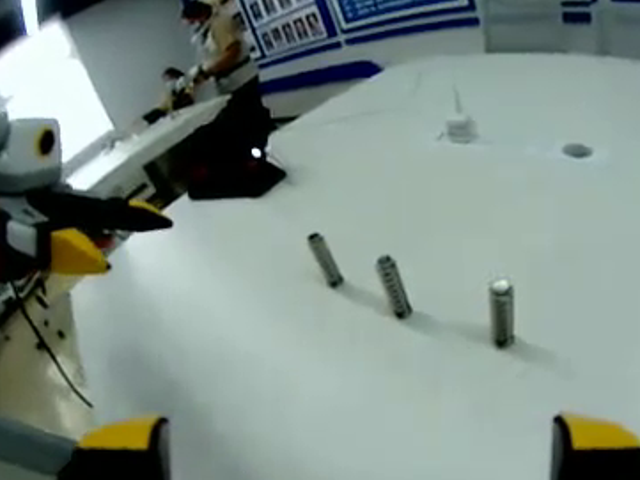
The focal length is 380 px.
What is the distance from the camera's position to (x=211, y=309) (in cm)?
39.9

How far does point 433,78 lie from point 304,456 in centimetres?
87.1

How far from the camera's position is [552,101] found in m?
0.51

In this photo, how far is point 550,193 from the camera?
1.093 feet

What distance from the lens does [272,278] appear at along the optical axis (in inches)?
15.76

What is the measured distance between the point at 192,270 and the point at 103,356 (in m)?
0.17

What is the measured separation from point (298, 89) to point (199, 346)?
3521 mm

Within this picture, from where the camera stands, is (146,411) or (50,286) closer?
(146,411)

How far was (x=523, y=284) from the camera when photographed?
0.862 feet

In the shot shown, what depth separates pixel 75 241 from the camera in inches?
8.17

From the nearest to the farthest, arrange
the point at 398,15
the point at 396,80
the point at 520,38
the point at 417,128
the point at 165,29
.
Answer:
the point at 417,128
the point at 396,80
the point at 520,38
the point at 398,15
the point at 165,29

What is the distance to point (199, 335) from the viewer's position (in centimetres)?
37.0

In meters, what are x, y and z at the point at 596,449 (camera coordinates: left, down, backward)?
(-0.068, 0.053, -0.063)

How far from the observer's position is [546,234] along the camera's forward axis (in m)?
0.29

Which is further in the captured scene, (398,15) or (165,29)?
(165,29)

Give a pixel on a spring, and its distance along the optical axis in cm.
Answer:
(394, 287), 27.1 cm

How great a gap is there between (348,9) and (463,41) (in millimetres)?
959

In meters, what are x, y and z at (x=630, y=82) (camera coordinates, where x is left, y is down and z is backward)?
(-0.588, -0.317, -0.485)
